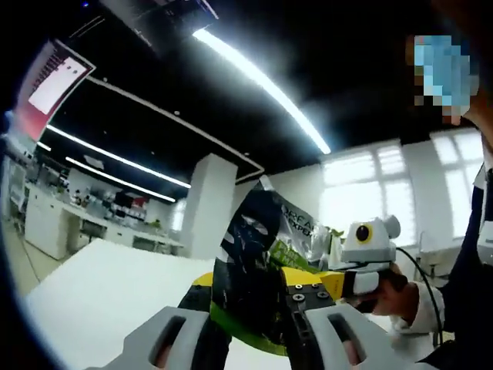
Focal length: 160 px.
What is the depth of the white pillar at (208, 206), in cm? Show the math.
True size ~ 87.9 cm
Edges: (186, 203), (230, 210)
Apparent size = sqrt((230 - 186)**2 + (210 - 203)**2) = 45 px
Depth = focal length * true size / apparent size = 160 * 87.9 / 45 = 312.5 cm
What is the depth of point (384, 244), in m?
0.15
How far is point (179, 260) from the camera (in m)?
0.81
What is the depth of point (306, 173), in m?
3.11
